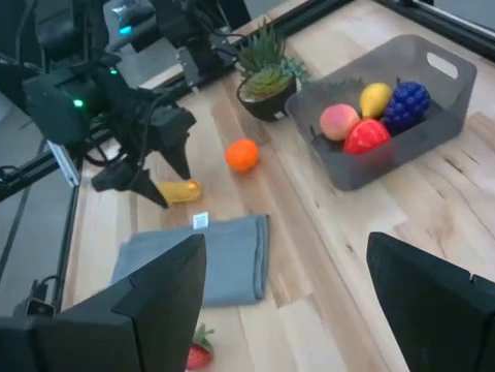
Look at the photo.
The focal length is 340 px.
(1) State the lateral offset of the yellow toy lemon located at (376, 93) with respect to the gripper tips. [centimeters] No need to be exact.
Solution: 15 centimeters to the right
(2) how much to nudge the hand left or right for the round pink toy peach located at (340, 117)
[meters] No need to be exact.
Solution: 0.10 meters to the right
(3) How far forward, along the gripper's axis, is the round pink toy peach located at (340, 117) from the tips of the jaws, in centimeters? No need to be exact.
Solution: 36 centimeters
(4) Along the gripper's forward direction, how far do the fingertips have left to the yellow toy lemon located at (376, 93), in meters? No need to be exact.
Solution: 0.37 meters
